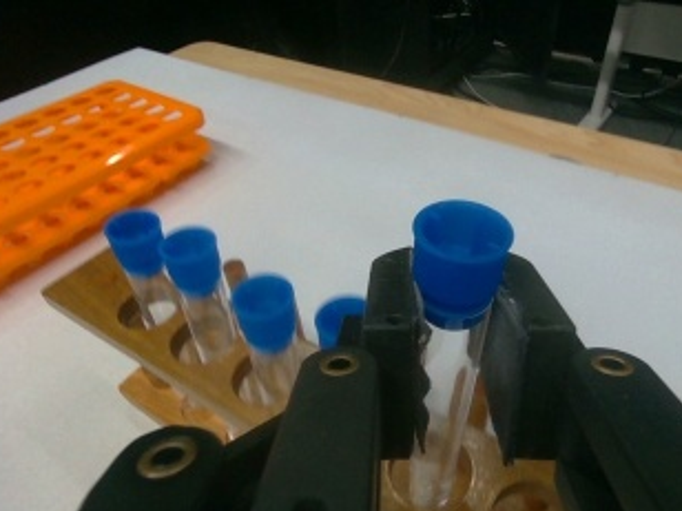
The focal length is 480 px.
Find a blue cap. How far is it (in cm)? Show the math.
Position in the image: (262, 297)
Edges: (264, 275), (264, 352)
Size in the image = 352 − 275 = 77 px
True size ≈ 2.1 cm
Depth = focal length × true size ÷ size in the image = 480 × 2.1 ÷ 77 = 13.1 cm
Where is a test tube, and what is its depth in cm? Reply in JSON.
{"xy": [131, 228], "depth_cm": 15.5}
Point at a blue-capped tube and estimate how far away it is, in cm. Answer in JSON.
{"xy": [191, 246], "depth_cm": 14.7}
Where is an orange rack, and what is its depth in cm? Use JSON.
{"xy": [34, 180], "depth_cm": 31.5}
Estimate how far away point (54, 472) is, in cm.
22.2
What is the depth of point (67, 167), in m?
0.328
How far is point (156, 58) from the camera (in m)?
0.586
